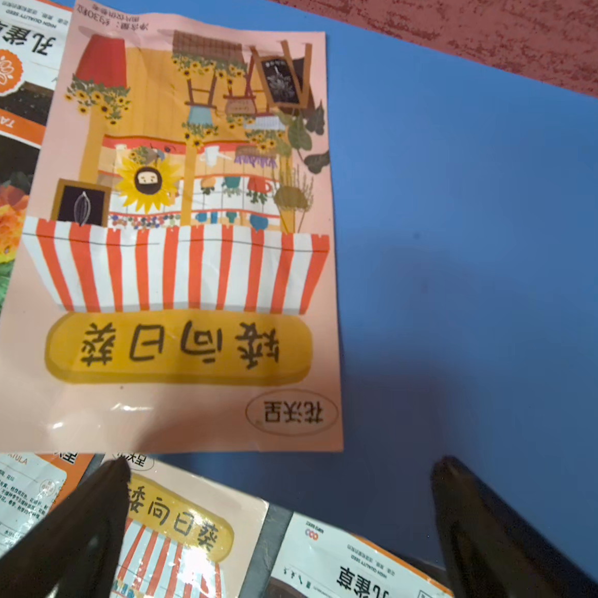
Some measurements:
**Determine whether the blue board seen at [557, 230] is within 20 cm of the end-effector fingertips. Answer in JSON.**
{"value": true}

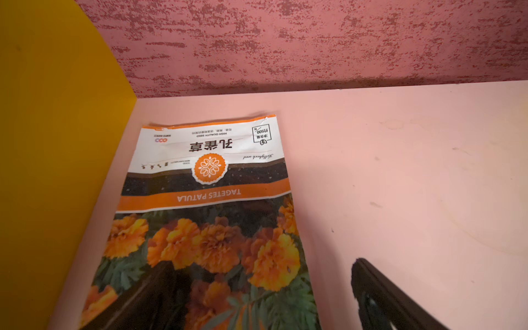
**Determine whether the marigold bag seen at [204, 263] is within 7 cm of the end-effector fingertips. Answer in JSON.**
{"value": true}

